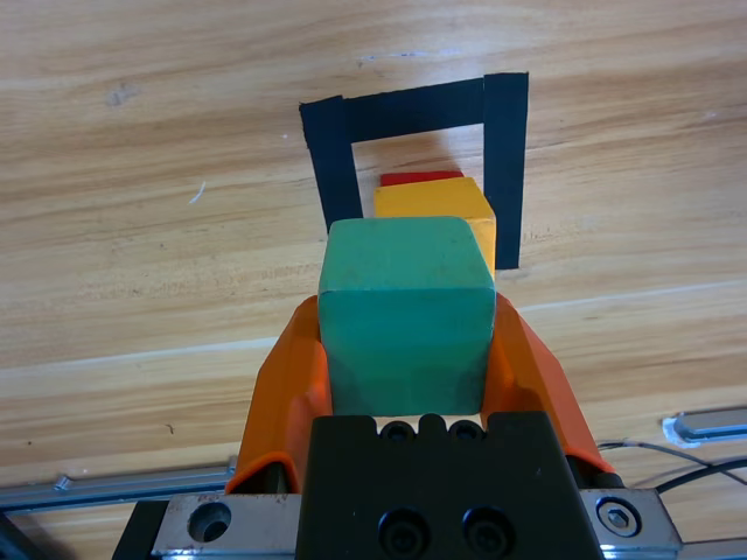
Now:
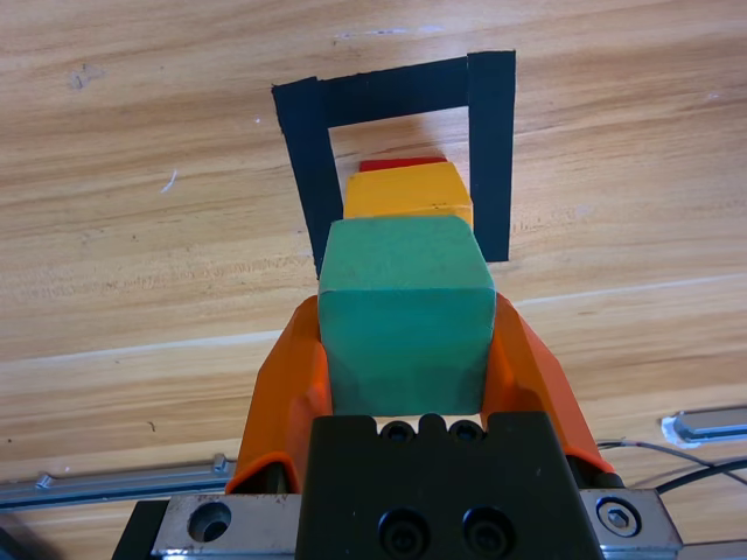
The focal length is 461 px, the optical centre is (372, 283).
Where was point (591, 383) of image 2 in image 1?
[595, 385]
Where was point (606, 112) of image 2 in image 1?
[612, 129]
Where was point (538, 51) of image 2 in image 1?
[550, 73]
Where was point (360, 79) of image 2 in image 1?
[382, 98]
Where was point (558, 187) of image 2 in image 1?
[566, 199]
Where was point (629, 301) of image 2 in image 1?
[632, 306]
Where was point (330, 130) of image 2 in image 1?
[353, 145]
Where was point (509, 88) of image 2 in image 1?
[522, 106]
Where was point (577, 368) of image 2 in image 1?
[581, 371]
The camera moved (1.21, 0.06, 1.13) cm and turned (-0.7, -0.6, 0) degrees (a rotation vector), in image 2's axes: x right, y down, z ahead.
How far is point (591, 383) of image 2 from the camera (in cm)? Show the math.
In image 1: (595, 385)
Lens distortion: small
With the camera's turn undone = (595, 385) rotated by (0.7, 0.6, 0) degrees = (600, 380)
Disparity in x = 600 − 591 = 9 px, too small to triangulate
Depth by eye ≈ 29.7 cm
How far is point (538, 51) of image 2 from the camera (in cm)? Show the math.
In image 1: (550, 73)
Lens distortion: small
With the camera's turn undone = (550, 73) rotated by (0.7, 0.6, 0) degrees = (557, 65)
Disparity in x = 557 − 538 = 19 px
Pixels from centre = 557 − 372 = 185 px
Depth = (focal length × move right − pixels from centre × move ahead) / disparity = (461 × 1.21 − 185 × 1.13) / 19 = (557.81 − 209.05) / 19 = 348.76 / 19 = 18.4 cm
